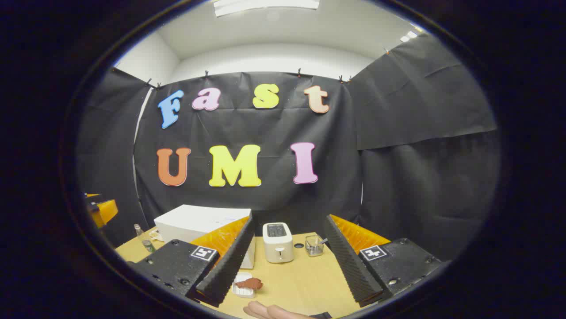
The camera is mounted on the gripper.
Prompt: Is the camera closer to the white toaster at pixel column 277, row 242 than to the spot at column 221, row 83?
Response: yes

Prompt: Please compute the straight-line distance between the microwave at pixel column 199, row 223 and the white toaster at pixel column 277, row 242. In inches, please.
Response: Around 13.0 in, point to point.

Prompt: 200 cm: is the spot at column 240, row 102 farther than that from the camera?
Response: no

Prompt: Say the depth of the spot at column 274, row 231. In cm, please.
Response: It's 60.5 cm away.

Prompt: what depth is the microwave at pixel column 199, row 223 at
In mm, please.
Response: Its depth is about 442 mm.

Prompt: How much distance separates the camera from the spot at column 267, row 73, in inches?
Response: Its depth is about 37.4 in.

